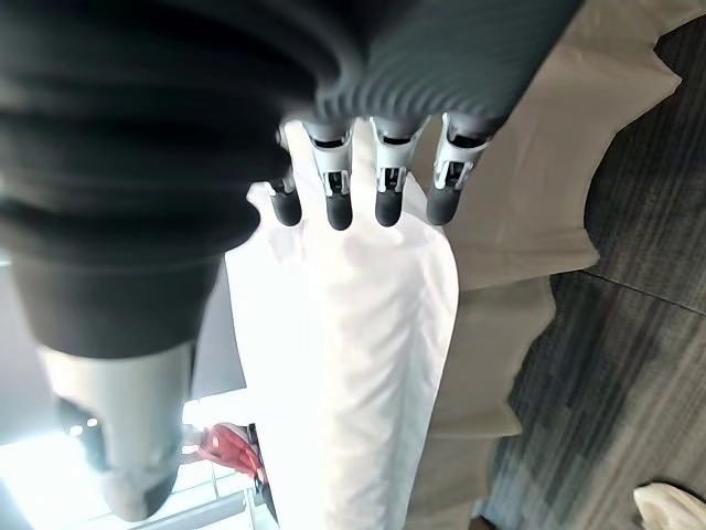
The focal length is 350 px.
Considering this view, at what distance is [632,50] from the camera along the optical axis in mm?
327

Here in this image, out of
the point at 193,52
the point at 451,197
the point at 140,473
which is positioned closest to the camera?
the point at 193,52

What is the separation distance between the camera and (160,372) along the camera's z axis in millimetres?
77

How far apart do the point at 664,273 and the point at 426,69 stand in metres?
0.690

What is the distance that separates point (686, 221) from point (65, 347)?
73.3 cm

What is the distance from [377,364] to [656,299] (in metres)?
0.511

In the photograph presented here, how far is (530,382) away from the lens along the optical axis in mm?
803

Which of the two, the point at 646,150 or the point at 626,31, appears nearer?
the point at 626,31

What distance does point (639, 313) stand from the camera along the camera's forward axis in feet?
1.940

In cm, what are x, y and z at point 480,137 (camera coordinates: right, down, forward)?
(4.5, -4.6, 11.0)

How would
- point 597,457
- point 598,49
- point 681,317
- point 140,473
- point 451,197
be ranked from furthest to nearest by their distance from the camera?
point 597,457
point 681,317
point 598,49
point 451,197
point 140,473

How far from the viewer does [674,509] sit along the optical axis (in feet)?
1.876

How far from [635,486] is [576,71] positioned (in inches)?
28.63

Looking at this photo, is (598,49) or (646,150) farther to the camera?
(646,150)

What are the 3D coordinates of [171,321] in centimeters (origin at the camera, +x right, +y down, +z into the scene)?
(-3.5, 0.8, 7.2)

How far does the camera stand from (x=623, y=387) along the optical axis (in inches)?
24.79

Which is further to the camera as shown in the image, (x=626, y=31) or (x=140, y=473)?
(x=626, y=31)

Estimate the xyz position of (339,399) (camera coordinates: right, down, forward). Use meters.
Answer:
(0.001, 0.139, 0.414)

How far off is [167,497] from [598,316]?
0.764m

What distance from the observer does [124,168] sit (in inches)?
2.09

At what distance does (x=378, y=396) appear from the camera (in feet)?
1.327

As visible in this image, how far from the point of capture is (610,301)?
2.059 feet

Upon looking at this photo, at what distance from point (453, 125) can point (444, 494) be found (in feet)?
2.088
